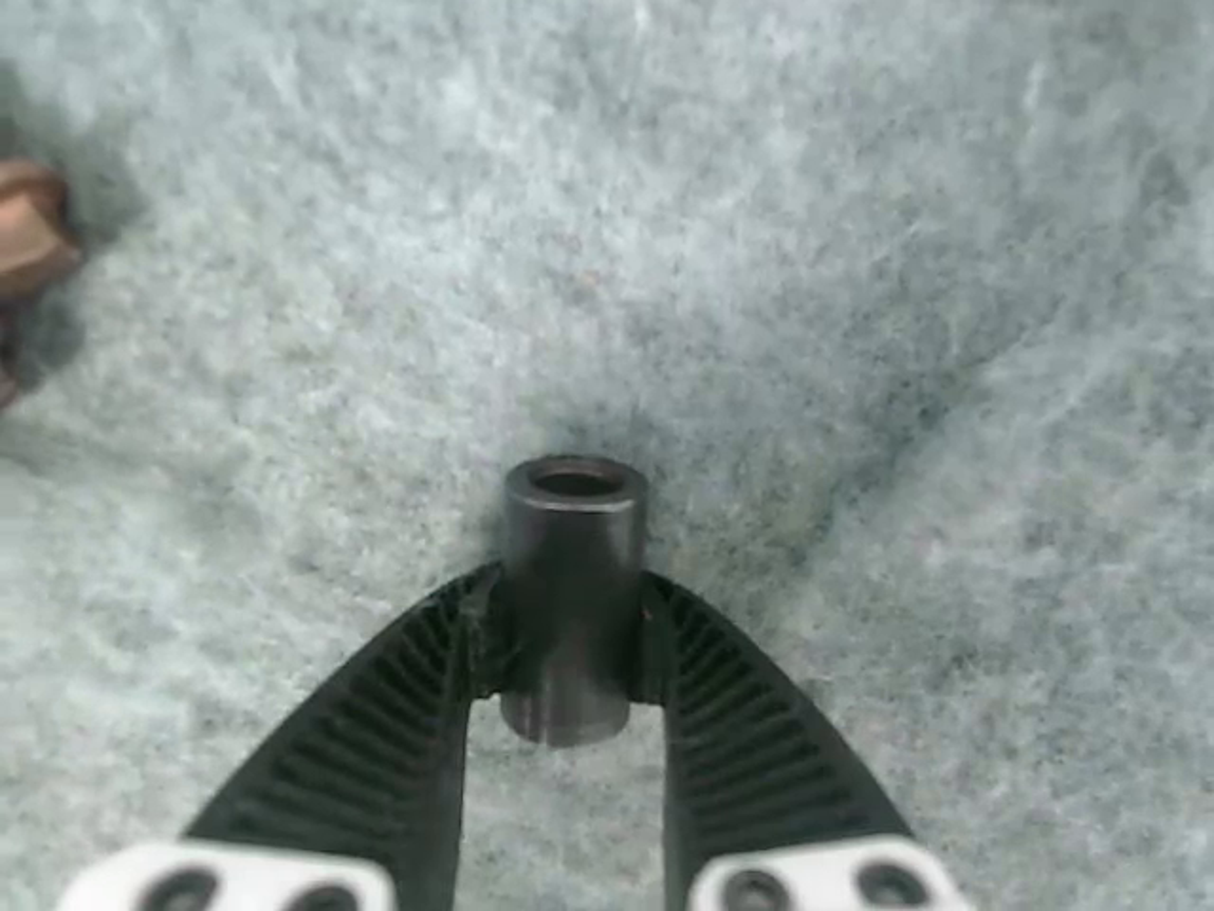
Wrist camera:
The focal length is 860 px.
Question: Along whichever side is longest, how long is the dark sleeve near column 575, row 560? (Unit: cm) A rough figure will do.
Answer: Around 4 cm, longest side.

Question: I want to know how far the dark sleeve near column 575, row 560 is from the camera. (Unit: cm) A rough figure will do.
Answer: Its depth is about 10 cm.

